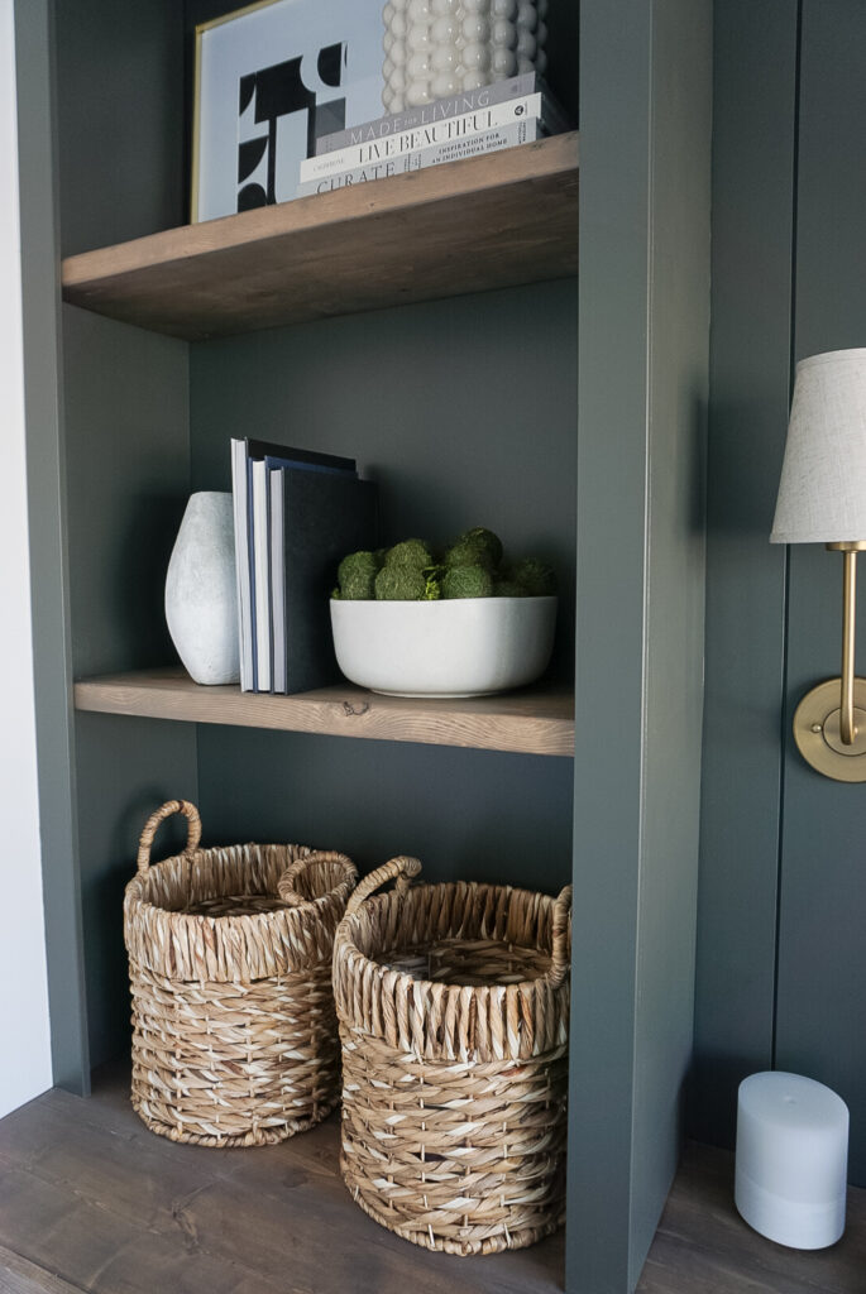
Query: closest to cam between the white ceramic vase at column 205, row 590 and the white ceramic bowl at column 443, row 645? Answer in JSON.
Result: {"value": "white ceramic bowl"}
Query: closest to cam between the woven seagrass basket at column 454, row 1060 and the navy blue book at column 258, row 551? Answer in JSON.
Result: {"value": "woven seagrass basket"}
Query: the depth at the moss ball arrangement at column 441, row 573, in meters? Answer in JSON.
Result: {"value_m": 1.261}
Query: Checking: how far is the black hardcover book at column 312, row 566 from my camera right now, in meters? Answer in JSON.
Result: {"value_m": 1.334}
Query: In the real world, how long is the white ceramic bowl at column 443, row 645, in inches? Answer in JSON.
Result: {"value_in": 9.0}
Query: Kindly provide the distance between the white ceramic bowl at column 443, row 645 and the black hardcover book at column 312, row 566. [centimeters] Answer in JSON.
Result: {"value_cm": 21.2}
